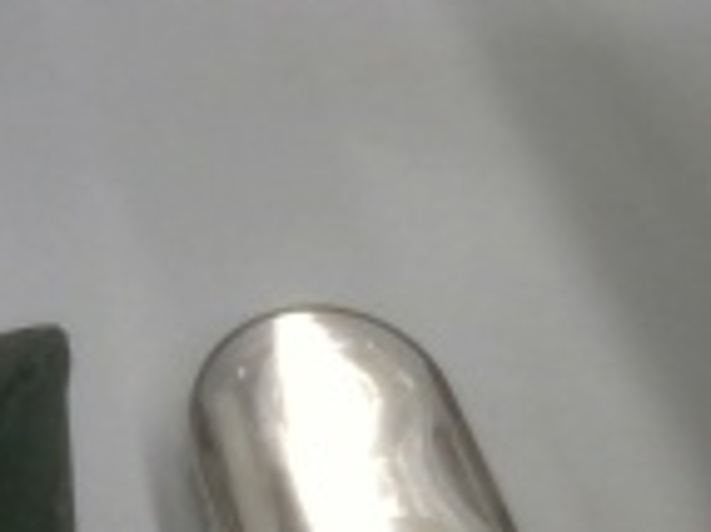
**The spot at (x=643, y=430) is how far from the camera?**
I'd estimate 188 millimeters.

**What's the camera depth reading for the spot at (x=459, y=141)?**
Estimated at 225 millimeters.

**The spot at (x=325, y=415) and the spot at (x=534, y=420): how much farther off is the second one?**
By about 28 millimeters.

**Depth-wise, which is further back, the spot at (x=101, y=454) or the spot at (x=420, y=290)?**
The spot at (x=420, y=290) sits farther back.

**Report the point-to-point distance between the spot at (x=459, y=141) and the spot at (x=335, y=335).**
Roughly 73 millimeters.

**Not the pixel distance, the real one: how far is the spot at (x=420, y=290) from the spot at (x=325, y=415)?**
roughly 48 millimeters

